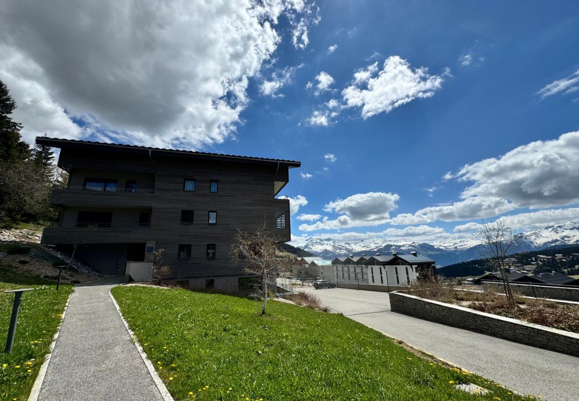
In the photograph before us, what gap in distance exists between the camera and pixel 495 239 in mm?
16953

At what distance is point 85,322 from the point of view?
7.88 meters

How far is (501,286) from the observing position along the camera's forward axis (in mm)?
21422

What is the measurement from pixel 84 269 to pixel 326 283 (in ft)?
121

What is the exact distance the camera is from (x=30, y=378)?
439cm

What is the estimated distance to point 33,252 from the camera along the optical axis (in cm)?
1864

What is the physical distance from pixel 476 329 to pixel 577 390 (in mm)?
5858

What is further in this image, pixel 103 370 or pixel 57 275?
pixel 57 275

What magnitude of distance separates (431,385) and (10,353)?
30.1ft

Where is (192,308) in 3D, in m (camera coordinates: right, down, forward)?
(-4.08, 4.55, 9.86)

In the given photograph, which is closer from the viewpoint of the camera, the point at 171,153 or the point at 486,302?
the point at 486,302

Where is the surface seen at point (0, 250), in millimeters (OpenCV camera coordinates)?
(-21082, 3625, 17094)

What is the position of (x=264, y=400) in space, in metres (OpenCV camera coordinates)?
(-0.43, 3.44, 4.03)

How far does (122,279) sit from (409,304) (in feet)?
72.5

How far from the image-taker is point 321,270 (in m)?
62.5

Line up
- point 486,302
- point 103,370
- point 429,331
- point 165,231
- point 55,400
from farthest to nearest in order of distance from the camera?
1. point 165,231
2. point 486,302
3. point 429,331
4. point 103,370
5. point 55,400

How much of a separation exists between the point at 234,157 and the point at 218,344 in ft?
66.5

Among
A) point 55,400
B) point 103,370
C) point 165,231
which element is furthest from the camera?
point 165,231

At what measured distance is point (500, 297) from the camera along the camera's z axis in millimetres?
14961

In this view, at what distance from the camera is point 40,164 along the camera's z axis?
32469mm

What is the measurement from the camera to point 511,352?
28.1 ft

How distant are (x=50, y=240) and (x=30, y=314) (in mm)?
15606

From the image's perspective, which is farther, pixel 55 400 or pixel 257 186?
pixel 257 186
